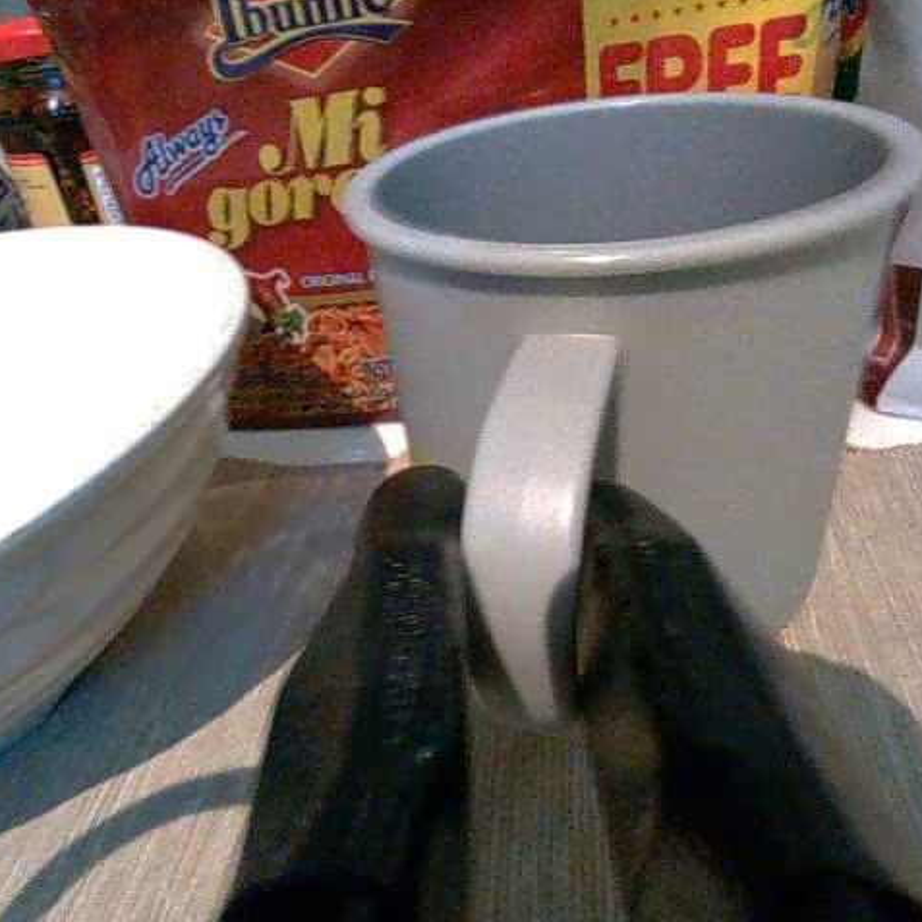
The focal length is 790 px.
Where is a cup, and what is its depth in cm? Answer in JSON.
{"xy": [627, 288], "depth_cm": 9.5}
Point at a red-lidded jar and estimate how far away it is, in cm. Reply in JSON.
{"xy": [29, 111], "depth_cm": 23.7}
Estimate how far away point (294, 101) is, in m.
0.171
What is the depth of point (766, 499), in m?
0.112
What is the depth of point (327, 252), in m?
0.188
